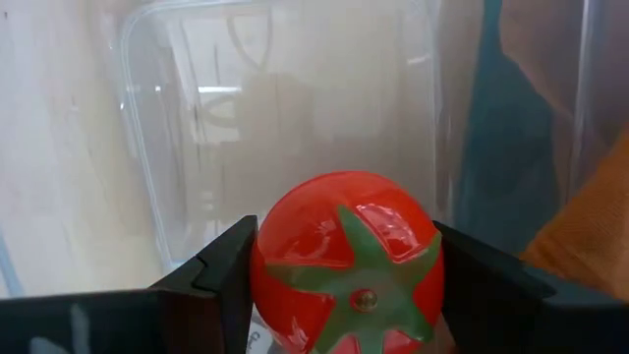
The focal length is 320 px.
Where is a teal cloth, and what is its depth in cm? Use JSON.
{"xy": [507, 196], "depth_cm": 14.6}
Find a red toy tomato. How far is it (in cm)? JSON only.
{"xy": [348, 257], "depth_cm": 7.5}
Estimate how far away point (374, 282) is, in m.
0.07
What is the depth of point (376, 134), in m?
0.14
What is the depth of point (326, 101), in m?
0.13
